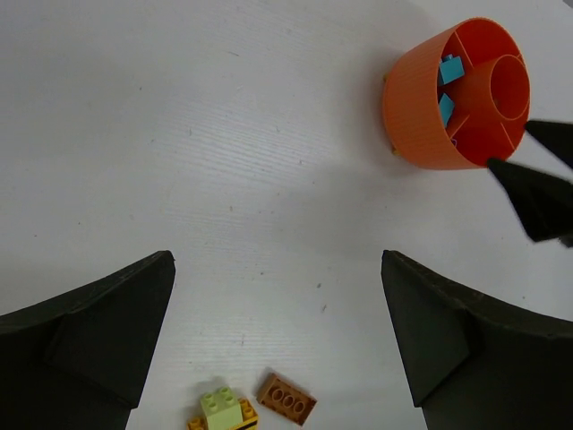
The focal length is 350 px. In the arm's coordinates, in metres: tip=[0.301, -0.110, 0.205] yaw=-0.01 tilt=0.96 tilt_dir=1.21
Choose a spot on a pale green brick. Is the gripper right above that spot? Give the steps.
Pale green brick: at (219, 405)
Going straight down, the gripper lands at: (190, 235)
Offset right in the image ≈ 0.022 m
Offset up in the image ≈ -0.159 m
Image right, in the arm's axes = (cos(yaw), sin(yaw)) = (cos(-0.01), sin(-0.01)) = (1.000, -0.010)
Image up, in the arm's axes = (-sin(yaw), cos(yaw)) = (0.010, 1.000)
Move = offset right * image right + offset up * image up = 0.022 * (1.000, -0.010) + (-0.159) * (0.010, 1.000) = (0.020, -0.159) m
New position = tip + move = (0.301, -0.110) + (0.020, -0.159) = (0.321, -0.269) m
Distance to move = sqrt(0.020^2 + (-0.159)^2) = 0.160 m
Lined up (within 0.02 m)? 0.160 >= 0.02, so no
